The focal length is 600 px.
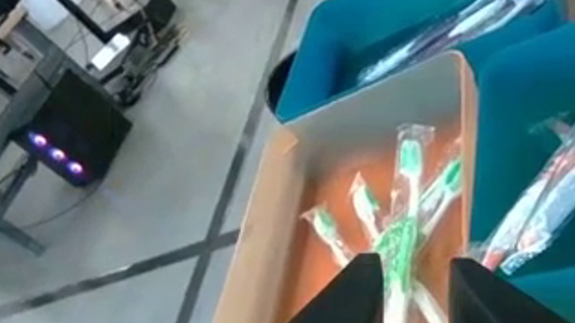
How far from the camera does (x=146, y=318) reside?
230.4 cm

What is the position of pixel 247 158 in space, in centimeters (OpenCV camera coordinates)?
(-16.6, -0.9, 263.1)

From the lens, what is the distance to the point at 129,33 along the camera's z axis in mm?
4827

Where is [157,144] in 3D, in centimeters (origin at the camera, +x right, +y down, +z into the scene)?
(-70.9, -9.2, 342.2)

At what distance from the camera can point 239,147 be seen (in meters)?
2.753

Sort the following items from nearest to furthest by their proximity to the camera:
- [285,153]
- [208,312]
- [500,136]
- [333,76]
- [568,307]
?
[568,307], [500,136], [285,153], [333,76], [208,312]

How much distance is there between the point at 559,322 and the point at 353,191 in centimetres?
41.3

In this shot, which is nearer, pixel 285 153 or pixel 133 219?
pixel 285 153

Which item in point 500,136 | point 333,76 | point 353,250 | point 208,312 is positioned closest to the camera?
point 500,136

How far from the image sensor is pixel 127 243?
9.331 feet

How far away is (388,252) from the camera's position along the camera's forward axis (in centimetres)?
40.0

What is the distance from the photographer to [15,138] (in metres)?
3.446

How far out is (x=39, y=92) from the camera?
143.33 inches

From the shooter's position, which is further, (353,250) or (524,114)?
(353,250)

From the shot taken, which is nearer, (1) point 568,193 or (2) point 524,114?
(1) point 568,193

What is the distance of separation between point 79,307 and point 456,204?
2598 mm

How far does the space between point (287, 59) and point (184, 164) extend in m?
2.431

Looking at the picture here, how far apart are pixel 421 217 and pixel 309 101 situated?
0.686 ft

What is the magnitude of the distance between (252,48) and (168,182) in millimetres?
962

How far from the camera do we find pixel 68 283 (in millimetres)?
2960

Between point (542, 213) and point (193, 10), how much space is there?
15.358 ft

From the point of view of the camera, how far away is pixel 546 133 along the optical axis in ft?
1.308

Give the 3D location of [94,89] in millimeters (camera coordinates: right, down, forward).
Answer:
(-1147, -432, 3782)
